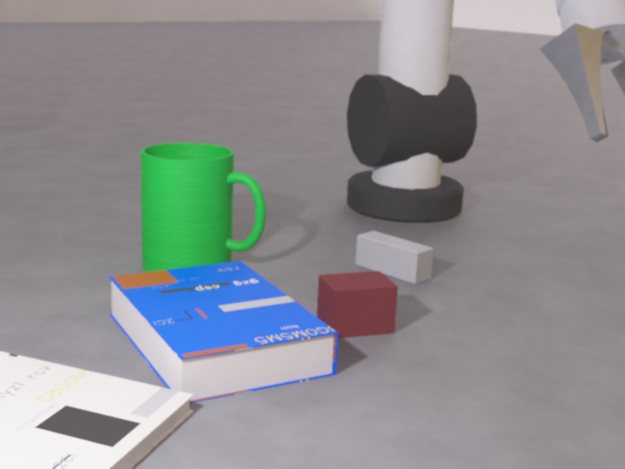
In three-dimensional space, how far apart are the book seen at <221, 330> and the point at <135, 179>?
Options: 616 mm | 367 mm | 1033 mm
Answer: 616 mm
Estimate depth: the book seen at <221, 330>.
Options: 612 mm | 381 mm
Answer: 612 mm
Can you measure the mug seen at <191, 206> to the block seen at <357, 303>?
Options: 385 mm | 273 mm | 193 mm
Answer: 193 mm
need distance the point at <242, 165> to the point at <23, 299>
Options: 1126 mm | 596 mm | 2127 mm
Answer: 596 mm
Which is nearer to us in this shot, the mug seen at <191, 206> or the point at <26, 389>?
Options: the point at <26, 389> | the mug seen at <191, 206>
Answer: the point at <26, 389>
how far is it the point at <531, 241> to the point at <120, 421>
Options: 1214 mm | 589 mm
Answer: 589 mm
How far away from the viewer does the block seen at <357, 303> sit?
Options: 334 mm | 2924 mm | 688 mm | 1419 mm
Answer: 688 mm
